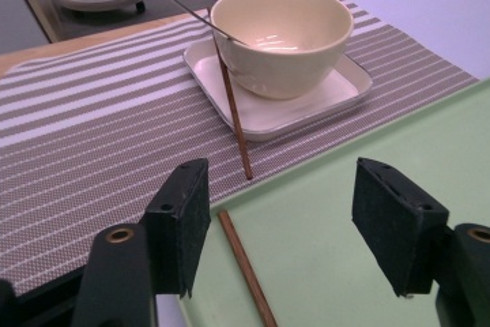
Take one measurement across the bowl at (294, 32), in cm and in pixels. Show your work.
Actual span ≈ 9.8 cm
Opposite edges: (219, 49), (343, 49)
Span in pixels = 343 − 219 = 124 px
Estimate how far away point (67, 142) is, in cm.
24.7
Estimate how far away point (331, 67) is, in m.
0.250
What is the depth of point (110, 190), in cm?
21.8
